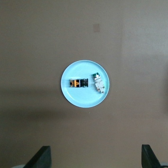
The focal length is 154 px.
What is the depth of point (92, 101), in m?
0.61
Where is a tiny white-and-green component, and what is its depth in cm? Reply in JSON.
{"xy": [98, 84], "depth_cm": 57.4}
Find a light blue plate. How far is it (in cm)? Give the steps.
Pixel: (82, 102)
Endpoints: (60, 84), (109, 84)
Size in the image = 109 - 60 = 49 px
Real size ≈ 18.7 cm
Distance from the camera = focal length × real size / size in the image = 154 × 18.7 / 49 = 58.8 cm
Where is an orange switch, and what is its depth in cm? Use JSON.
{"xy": [79, 83], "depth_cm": 58.7}
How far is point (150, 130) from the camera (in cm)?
65.5
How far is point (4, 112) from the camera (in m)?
0.61
